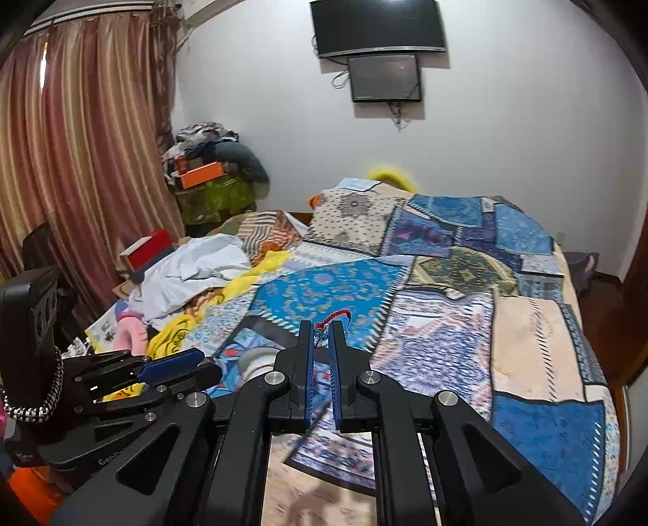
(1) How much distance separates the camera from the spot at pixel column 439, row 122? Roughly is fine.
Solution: 43 in
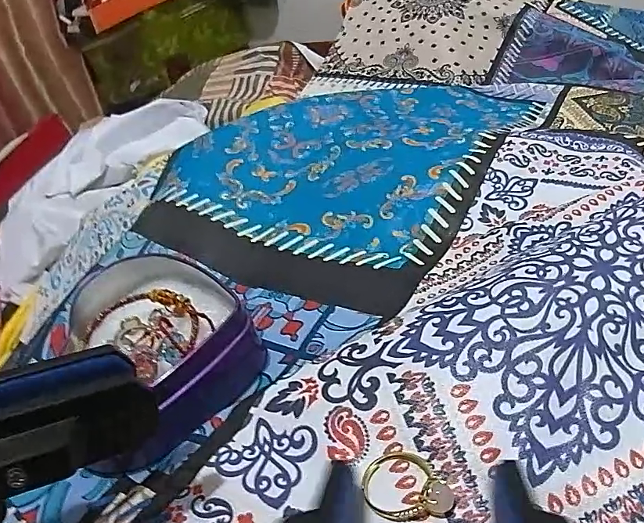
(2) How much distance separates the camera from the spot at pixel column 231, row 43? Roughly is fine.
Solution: 66 in
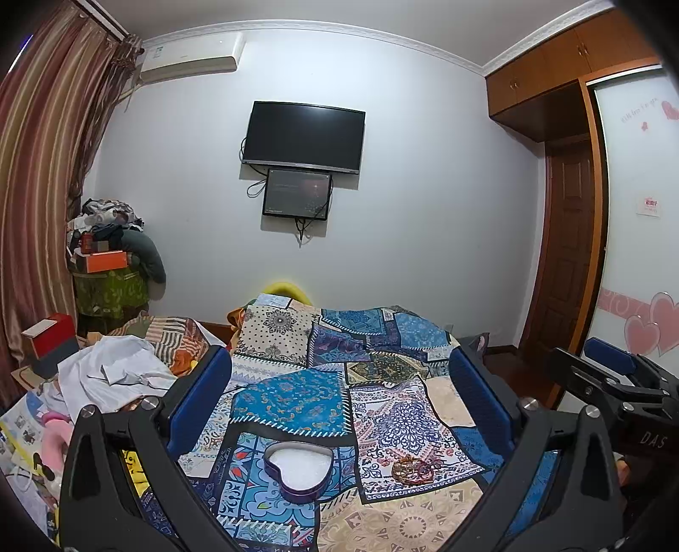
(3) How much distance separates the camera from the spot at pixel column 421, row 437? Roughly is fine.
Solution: 13 in
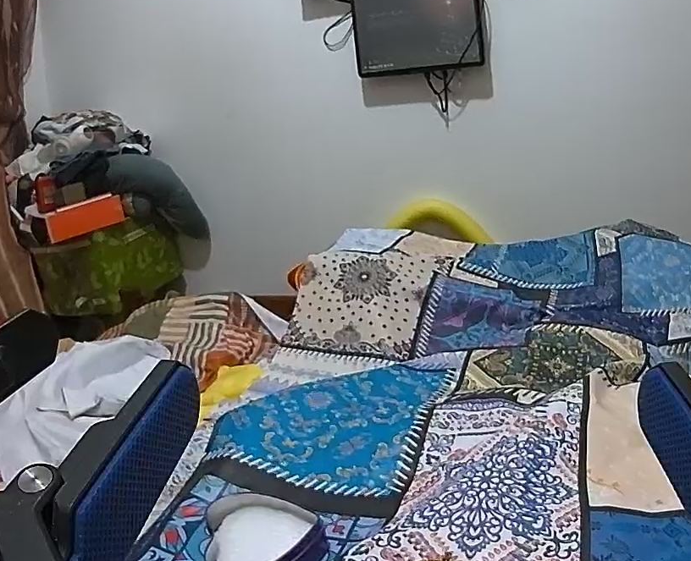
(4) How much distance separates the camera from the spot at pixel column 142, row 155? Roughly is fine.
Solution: 69 in
